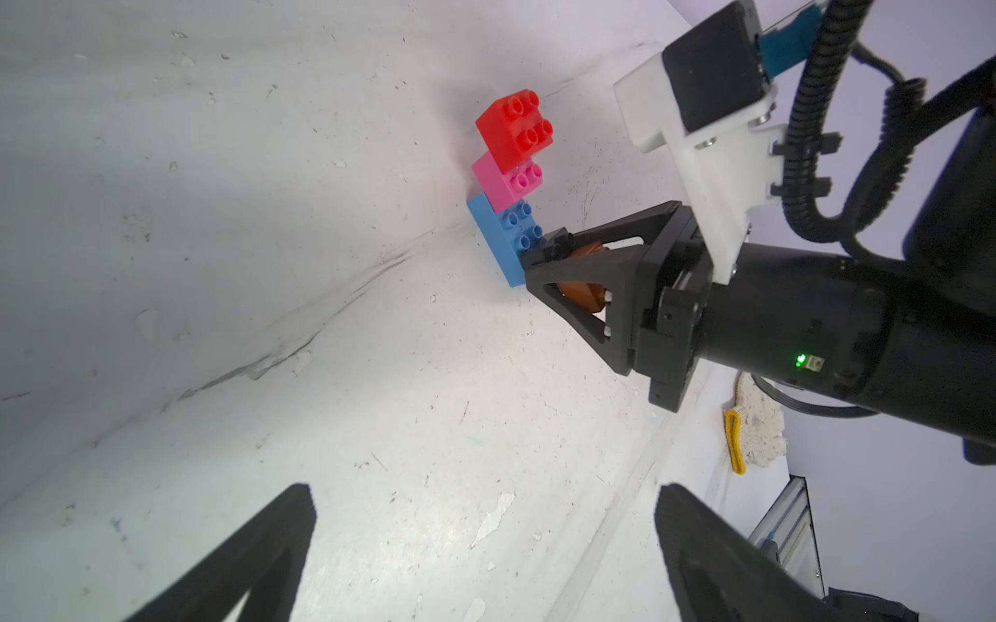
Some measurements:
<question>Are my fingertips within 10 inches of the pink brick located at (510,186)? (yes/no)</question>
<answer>yes</answer>
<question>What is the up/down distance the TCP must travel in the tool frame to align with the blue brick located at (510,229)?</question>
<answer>About 1.0 inches up.</answer>
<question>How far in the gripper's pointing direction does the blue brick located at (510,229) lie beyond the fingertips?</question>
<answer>Approx. 6.5 inches.</answer>
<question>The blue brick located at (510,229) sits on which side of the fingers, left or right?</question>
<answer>right</answer>
